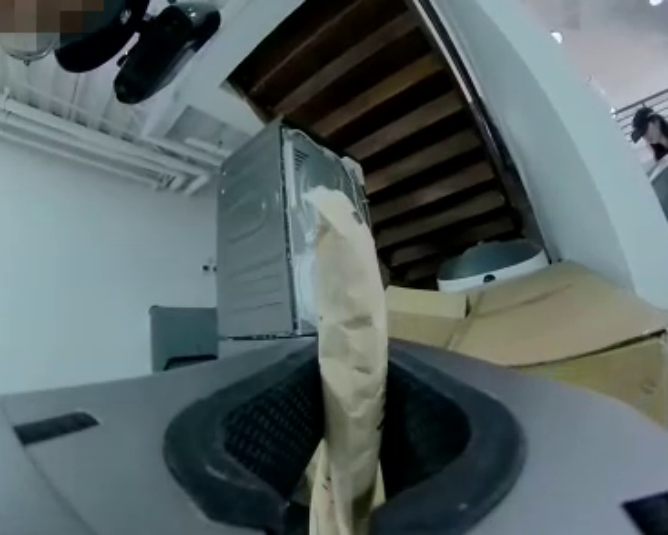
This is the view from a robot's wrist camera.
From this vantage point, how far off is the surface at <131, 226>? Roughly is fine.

211 centimeters.

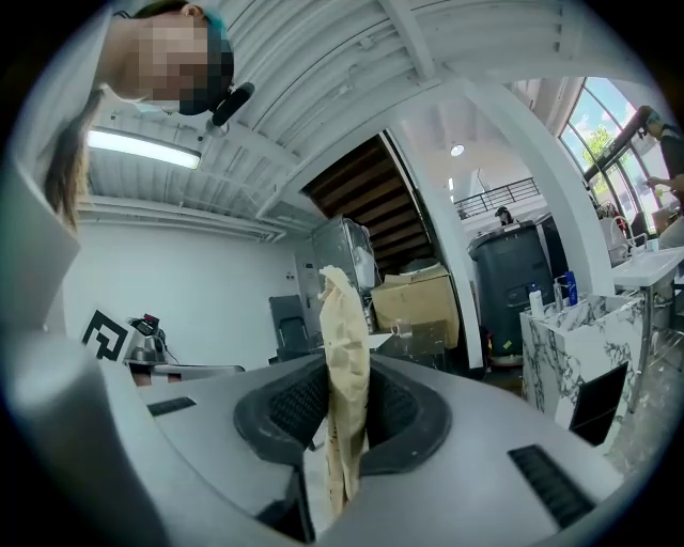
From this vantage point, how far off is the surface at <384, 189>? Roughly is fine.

205 centimeters.

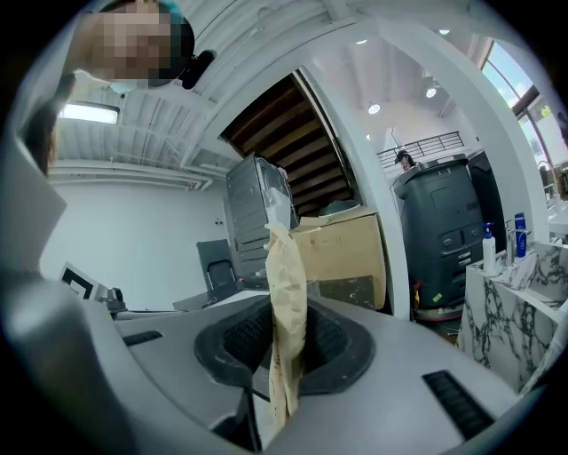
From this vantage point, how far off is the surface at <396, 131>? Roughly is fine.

365 centimeters.

